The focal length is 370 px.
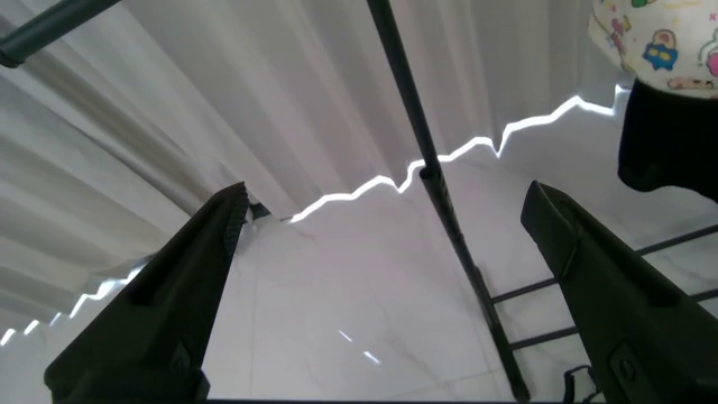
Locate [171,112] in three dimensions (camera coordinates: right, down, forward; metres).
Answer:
(-0.603, -0.296, 1.174)

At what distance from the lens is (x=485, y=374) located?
3.385ft

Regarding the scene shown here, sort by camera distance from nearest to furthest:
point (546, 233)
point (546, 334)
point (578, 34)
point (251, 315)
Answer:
point (546, 233)
point (546, 334)
point (578, 34)
point (251, 315)

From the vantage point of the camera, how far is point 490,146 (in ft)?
4.790

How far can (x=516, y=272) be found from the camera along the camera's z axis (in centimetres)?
116.3

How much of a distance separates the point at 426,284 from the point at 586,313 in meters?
1.118

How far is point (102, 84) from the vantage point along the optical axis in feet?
3.539

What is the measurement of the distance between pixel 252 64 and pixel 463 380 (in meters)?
1.134

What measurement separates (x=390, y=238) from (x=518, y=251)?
0.456 m

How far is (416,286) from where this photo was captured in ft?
4.146

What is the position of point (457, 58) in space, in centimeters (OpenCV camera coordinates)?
(33.6, -48.8, 122.2)

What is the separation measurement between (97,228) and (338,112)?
1159 millimetres

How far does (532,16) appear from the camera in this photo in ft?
3.732

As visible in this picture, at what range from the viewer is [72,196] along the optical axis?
1.398 metres

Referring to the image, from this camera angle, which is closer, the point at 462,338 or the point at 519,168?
the point at 462,338

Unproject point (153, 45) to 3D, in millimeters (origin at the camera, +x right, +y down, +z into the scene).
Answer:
(-564, -439, 997)

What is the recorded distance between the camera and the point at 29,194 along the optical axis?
4.431ft

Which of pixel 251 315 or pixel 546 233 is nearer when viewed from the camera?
pixel 546 233

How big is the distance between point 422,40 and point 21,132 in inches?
49.47

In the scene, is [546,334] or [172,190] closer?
[546,334]

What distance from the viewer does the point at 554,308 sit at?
105.7cm

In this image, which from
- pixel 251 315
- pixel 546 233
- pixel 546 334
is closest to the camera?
pixel 546 233

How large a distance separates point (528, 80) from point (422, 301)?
89.0 centimetres
